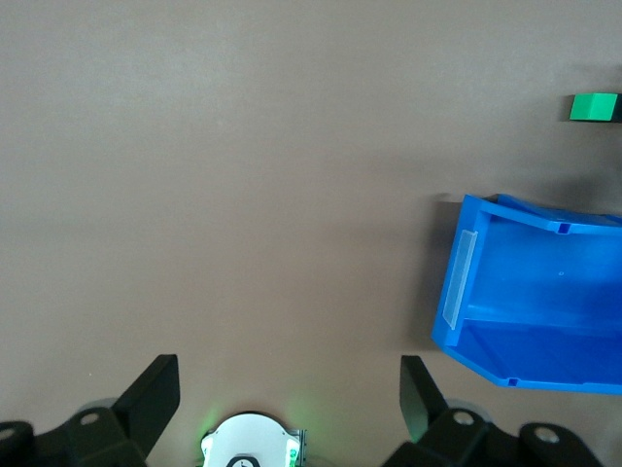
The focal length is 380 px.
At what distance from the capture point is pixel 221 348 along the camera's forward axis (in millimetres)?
655

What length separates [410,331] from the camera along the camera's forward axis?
25.51 inches

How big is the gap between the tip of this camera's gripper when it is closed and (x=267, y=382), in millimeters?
557

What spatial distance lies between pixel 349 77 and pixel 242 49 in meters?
0.15

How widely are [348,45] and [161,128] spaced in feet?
0.94

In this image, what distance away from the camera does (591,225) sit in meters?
0.45

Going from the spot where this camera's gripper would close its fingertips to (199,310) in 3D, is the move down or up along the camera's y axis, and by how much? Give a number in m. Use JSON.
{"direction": "down", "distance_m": 0.060}

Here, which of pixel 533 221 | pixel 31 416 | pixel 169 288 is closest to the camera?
pixel 533 221

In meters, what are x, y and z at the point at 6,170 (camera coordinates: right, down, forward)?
(-0.456, -0.099, 0.553)

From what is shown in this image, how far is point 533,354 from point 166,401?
60.0 centimetres

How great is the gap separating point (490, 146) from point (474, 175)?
0.152 feet

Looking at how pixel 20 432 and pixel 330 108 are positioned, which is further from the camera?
pixel 330 108

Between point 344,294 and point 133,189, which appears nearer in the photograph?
point 133,189

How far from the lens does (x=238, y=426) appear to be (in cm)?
68.9

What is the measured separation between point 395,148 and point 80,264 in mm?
527

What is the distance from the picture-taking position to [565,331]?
2.109ft

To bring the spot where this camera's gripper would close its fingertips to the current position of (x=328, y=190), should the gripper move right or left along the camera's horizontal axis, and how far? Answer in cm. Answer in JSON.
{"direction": "right", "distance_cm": 3.3}

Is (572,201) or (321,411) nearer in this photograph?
(572,201)

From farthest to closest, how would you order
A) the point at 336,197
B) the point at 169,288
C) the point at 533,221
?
the point at 169,288 → the point at 336,197 → the point at 533,221

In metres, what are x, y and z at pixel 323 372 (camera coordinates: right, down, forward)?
(0.017, 0.240, 0.673)

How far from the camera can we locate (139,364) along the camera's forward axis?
66.3 cm

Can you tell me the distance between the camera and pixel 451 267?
57.5cm

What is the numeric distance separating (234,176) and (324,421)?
48.3 centimetres

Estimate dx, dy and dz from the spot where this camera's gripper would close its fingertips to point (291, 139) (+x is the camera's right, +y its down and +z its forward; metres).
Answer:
(-0.023, -0.204, 0.381)

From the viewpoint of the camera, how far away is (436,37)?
1.657ft

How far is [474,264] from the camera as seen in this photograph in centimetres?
53.5

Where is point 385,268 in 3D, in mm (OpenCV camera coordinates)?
(116, 49, 610)
